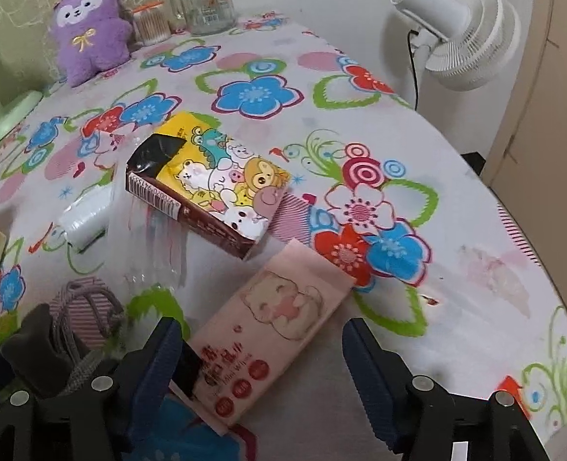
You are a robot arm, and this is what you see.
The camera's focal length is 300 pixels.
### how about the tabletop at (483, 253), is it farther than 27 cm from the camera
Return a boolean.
False

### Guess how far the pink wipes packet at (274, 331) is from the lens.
Roughly 12.2 cm

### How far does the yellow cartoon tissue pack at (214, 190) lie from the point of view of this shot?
Roughly 13.7 cm

